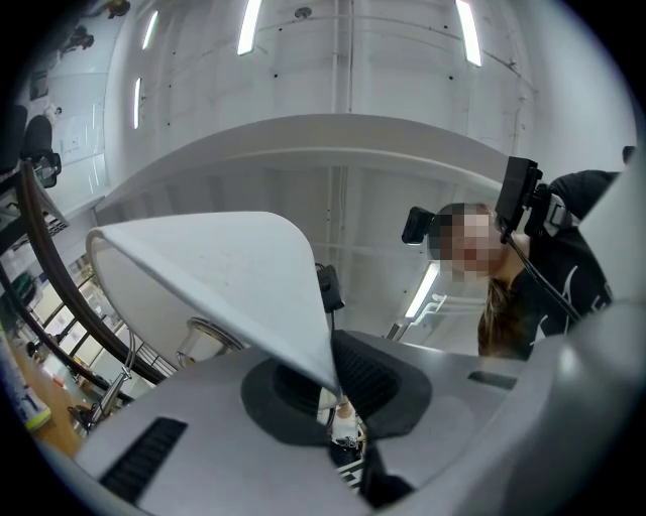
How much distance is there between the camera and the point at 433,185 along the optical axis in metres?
1.771

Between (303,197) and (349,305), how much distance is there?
240.4cm

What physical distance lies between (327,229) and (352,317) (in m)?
2.242

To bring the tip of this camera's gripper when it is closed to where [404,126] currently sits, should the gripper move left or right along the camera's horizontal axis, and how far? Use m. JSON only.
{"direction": "right", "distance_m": 0.460}

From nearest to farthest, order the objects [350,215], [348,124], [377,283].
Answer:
[348,124] → [350,215] → [377,283]

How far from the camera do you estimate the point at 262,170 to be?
86.85 inches

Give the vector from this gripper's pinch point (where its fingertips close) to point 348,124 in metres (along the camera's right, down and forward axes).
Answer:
(0.133, -0.850, 0.626)

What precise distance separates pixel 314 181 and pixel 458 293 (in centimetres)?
284.5

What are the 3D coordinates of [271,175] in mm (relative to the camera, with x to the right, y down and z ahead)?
(-875, -1326, 2225)

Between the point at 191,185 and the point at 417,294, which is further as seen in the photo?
the point at 191,185

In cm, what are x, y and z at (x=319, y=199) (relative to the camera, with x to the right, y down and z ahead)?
(-8.6, -89.0, 222.9)

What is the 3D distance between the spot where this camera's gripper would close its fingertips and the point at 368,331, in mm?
4081

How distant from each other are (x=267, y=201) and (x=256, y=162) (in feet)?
2.193

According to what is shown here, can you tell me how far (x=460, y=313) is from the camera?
206.2cm

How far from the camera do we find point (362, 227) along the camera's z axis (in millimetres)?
2298

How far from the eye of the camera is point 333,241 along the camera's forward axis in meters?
2.478

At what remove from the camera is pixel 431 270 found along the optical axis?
1.873 m

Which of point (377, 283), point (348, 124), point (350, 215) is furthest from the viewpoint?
point (377, 283)

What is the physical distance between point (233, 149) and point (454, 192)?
2703mm

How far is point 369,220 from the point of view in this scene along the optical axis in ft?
7.287

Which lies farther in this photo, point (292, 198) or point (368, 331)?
point (368, 331)

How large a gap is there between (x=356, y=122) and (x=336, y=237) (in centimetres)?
177.8

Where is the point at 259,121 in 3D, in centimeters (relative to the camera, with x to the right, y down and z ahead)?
(-43.7, -91.6, 77.5)

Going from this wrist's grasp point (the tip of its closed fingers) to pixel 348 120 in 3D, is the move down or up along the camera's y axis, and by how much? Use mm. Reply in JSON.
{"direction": "up", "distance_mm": 871}

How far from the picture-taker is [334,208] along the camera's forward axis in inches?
86.44

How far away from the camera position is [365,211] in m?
2.166

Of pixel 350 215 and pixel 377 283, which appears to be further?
pixel 377 283
